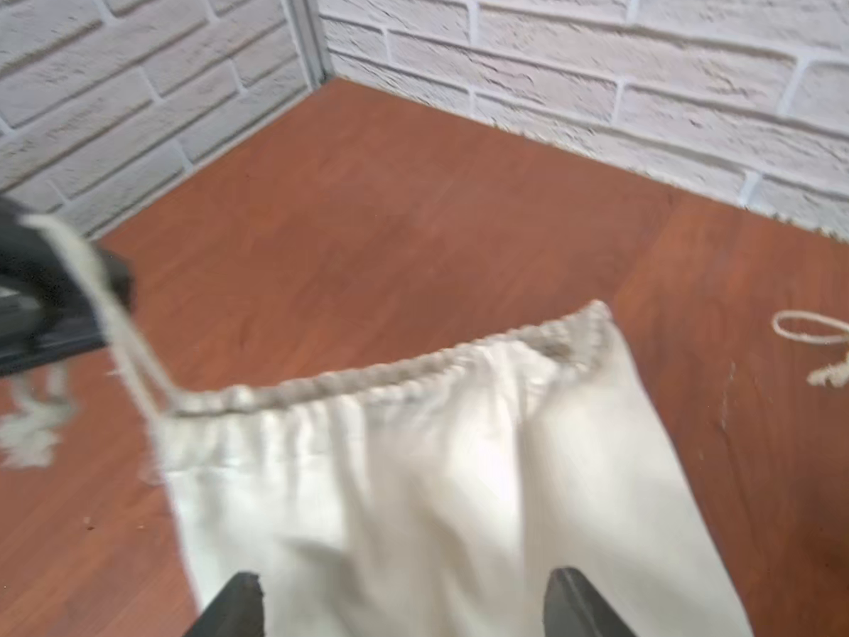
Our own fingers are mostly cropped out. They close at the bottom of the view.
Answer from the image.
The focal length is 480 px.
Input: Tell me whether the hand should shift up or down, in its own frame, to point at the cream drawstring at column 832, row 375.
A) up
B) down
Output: B
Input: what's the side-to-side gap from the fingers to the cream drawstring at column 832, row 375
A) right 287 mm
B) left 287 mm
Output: A
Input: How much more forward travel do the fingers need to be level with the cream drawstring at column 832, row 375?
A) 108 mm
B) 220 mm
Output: B
